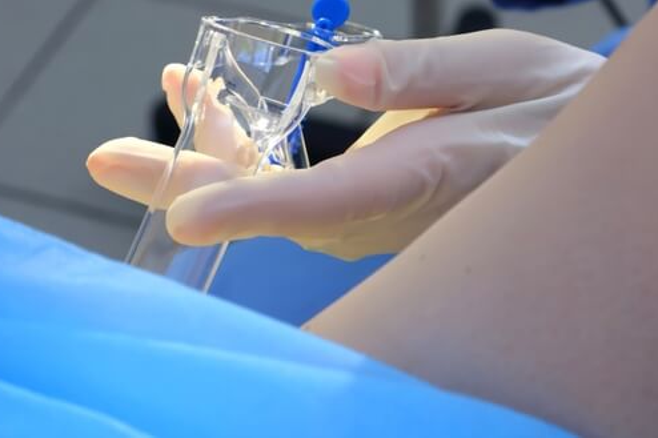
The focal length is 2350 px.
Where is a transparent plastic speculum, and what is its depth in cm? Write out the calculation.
Location: (235, 124)
Endpoints: (152, 270), (293, 25)
Apparent size = sqrt((293 - 152)^2 + (270 - 25)^2) = 283 px
Real size ≈ 9.2 cm
Depth = focal length * real size / apparent size = 2350 * 9.2 / 283 = 76.4 cm
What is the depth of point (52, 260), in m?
0.656
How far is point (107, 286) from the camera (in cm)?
64.8
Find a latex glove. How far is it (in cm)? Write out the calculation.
Location: (386, 165)
Endpoints: (103, 185), (602, 61)
Apparent size = sqrt((602 - 103)^2 + (185 - 61)^2) = 514 px
Real size ≈ 16.7 cm
Depth = focal length * real size / apparent size = 2350 * 16.7 / 514 = 76.4 cm
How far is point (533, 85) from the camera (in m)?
0.791
